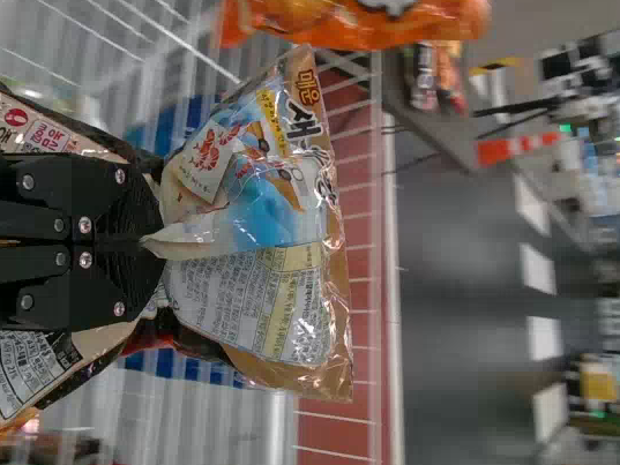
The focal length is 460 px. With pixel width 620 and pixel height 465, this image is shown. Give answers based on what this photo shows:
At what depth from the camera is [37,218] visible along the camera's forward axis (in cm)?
11.5

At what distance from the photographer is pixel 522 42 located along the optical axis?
207.7cm

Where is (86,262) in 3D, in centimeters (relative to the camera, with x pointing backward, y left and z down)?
(-13.7, 6.7, 0.9)

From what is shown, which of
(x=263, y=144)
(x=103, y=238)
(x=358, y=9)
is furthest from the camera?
(x=358, y=9)

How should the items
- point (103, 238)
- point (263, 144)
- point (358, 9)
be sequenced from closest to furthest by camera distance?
point (103, 238), point (263, 144), point (358, 9)

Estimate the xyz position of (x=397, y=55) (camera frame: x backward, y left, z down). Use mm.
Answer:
(-1100, -212, -428)

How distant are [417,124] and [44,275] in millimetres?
1167

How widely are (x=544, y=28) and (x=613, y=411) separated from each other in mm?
5538

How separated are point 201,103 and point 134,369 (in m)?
0.252

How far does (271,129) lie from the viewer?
0.189 meters

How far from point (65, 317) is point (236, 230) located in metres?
0.061

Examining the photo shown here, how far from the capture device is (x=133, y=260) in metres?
0.160

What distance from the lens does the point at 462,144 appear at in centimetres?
152.7

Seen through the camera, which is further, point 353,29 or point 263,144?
point 353,29

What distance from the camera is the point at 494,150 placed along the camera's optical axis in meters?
3.718

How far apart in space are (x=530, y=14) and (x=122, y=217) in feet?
7.382

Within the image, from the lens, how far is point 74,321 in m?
0.132

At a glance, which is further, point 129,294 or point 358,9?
point 358,9

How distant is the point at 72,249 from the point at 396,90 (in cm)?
106.1

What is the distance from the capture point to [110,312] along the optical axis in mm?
147

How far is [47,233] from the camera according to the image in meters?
0.121

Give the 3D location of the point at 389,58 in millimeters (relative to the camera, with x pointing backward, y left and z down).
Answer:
(-1068, -187, -410)
